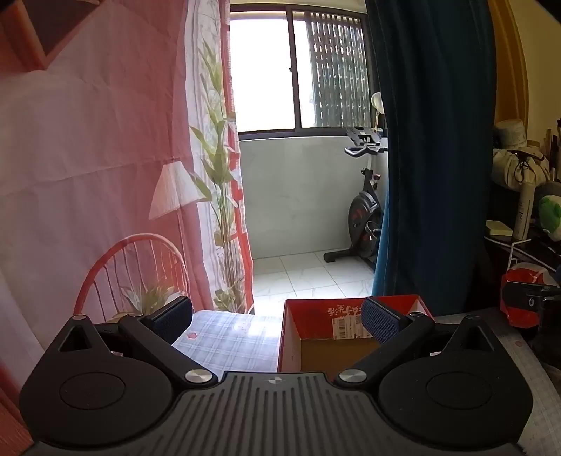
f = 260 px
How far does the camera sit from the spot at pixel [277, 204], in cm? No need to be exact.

213 centimetres

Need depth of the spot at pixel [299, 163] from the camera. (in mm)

2046 millimetres

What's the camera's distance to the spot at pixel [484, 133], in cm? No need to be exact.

41 centimetres

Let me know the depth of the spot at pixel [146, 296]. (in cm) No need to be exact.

52 centimetres

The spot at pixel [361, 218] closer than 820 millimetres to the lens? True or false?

false

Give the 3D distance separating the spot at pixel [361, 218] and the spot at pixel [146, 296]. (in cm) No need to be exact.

163 centimetres

